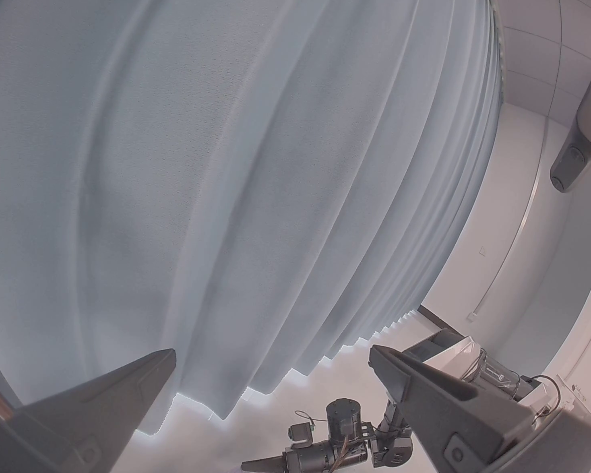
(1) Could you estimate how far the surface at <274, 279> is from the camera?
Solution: 339mm, roughly.
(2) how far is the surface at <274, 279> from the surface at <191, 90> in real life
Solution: Estimated: 282mm.
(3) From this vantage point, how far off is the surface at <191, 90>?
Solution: Looks like 148mm.
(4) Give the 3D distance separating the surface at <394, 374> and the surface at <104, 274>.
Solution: Roughly 304mm.
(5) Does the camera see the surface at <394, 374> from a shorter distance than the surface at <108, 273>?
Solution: yep
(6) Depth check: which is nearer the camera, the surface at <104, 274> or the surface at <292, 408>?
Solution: The nearer one is the surface at <104, 274>.
